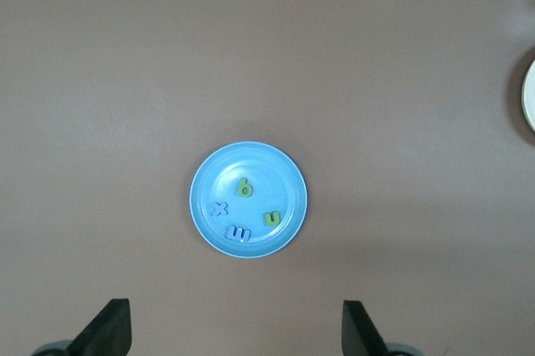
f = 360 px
- How wide is the blue plate at (279, 168), so I know how far to open the claw? Report lengths in inches. No need to be exact.
- 8 in
- Find the depth of the blue plate at (279, 168). Report lengths in inches. No need to be exact.
- 25 in
